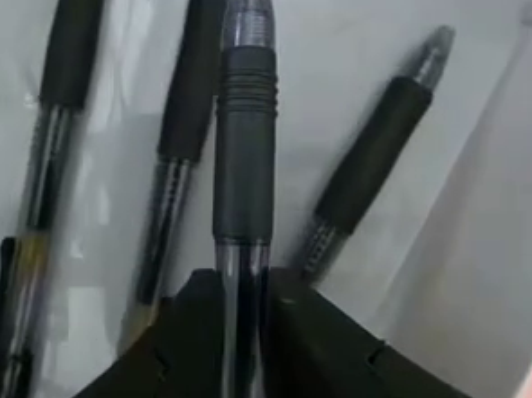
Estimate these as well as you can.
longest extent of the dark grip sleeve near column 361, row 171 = 39 mm
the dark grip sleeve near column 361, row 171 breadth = 11 mm
